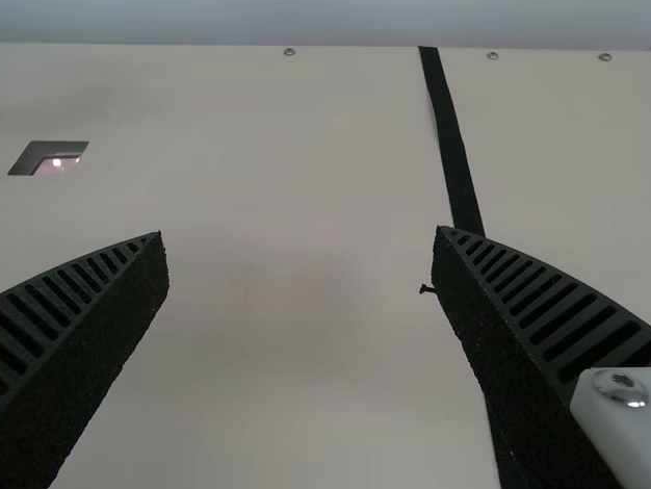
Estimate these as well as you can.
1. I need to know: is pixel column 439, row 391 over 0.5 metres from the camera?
no
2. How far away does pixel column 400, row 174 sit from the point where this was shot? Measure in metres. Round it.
0.38 metres
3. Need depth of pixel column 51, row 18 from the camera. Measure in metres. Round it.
0.55 metres
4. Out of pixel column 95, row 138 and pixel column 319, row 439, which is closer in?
pixel column 319, row 439
